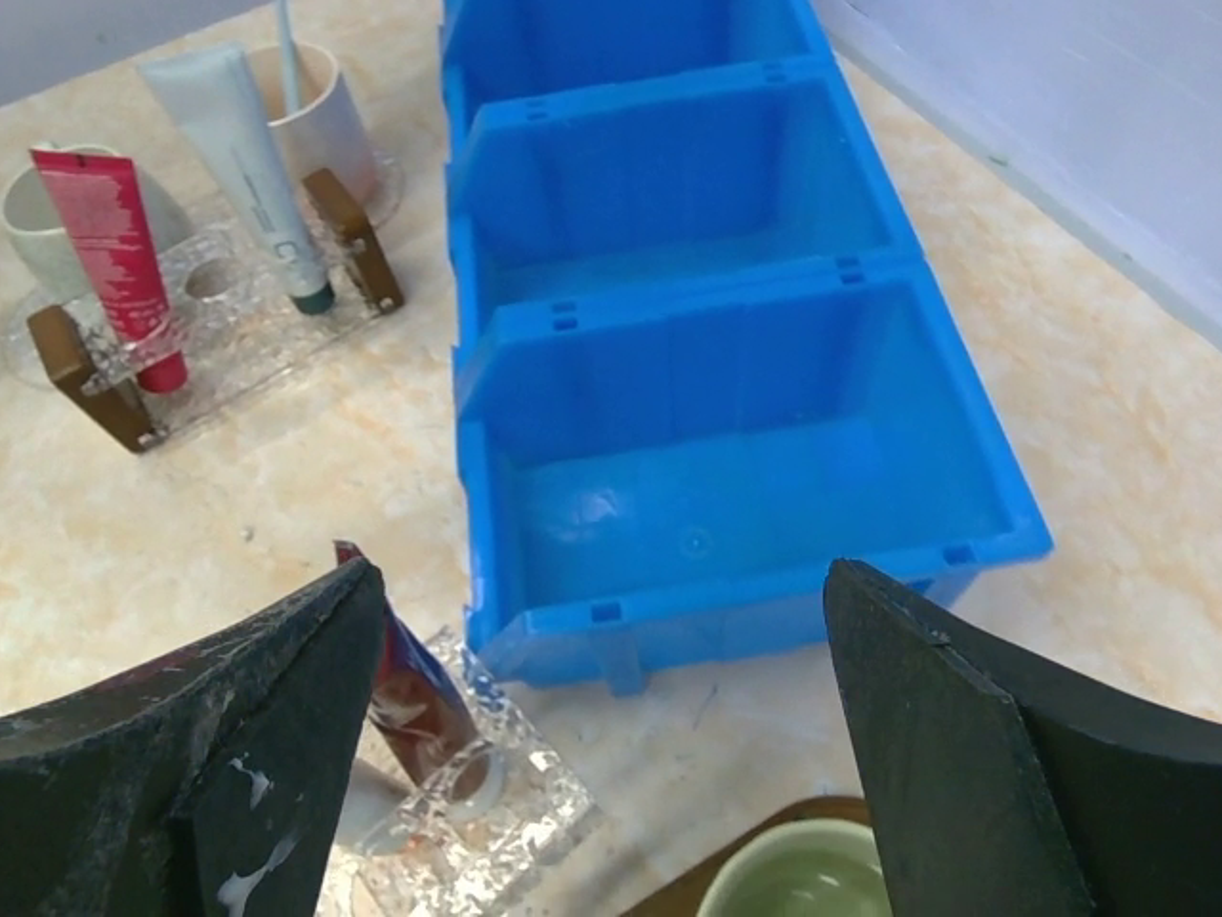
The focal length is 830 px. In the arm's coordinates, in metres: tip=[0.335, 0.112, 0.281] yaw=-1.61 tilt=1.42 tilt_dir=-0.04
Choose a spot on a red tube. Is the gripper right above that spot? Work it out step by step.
Red tube: at (92, 186)
Going straight down, the gripper lands at: (642, 818)
Gap right in the image ~ -0.263 m
Gap up in the image ~ 0.267 m
Image right, in the arm's axes = (cos(yaw), sin(yaw)) = (cos(-1.61), sin(-1.61)) = (-0.039, -0.999)
Image up, in the arm's axes = (-sin(yaw), cos(yaw)) = (0.999, -0.039)
Move = gap right * image right + gap up * image up = -0.263 * (-0.039, -0.999) + 0.267 * (0.999, -0.039) = (0.277, 0.252) m
New position = tip + move = (0.335, 0.112) + (0.277, 0.252) = (0.612, 0.364) m
Distance to move = sqrt(0.277**2 + 0.252**2) = 0.374 m
Lined up (within 0.02 m)? 0.374 >= 0.02, so no
